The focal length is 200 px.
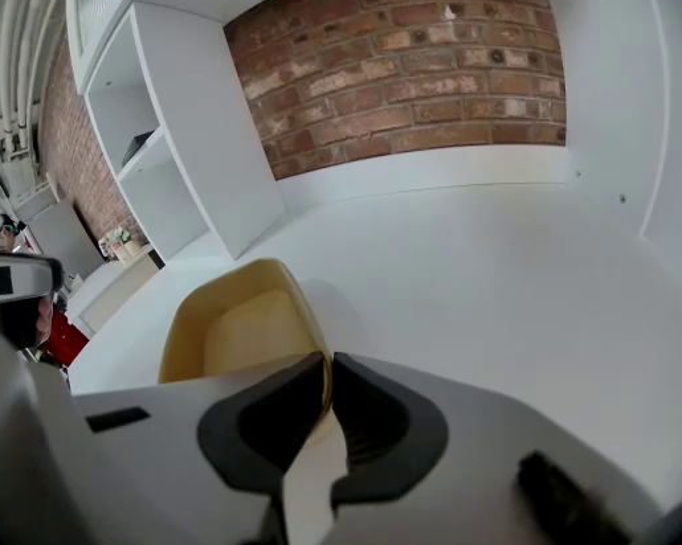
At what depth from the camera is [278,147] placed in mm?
478

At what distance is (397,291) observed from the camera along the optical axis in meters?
0.205

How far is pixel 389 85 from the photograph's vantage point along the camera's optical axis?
1.104 ft

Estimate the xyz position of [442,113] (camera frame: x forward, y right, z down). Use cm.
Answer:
(35.3, 24.3, -36.0)

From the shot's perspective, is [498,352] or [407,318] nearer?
[498,352]

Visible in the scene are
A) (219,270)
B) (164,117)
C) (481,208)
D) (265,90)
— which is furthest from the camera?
(265,90)

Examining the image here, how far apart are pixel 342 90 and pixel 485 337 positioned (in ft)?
1.763

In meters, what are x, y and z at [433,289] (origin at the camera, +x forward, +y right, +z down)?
(0.195, 0.094, 0.018)

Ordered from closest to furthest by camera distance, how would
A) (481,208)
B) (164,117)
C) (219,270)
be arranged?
(164,117) < (481,208) < (219,270)

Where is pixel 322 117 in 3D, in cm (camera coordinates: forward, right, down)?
(41.0, -4.2, -38.5)

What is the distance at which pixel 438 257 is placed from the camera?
0.750 feet

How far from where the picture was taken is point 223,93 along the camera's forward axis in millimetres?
267

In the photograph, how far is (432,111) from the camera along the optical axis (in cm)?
35.7

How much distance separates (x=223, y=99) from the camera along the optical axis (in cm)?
27.2

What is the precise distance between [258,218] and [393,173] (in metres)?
0.310

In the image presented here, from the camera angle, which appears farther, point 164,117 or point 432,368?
point 164,117

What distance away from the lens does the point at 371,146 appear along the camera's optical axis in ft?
1.445

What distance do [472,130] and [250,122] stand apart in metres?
0.520

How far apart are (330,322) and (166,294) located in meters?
0.346

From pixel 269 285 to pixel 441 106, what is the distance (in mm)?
517

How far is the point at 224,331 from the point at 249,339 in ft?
0.114

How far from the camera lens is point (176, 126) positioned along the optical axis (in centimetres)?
20.1

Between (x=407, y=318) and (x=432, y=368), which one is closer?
(x=432, y=368)
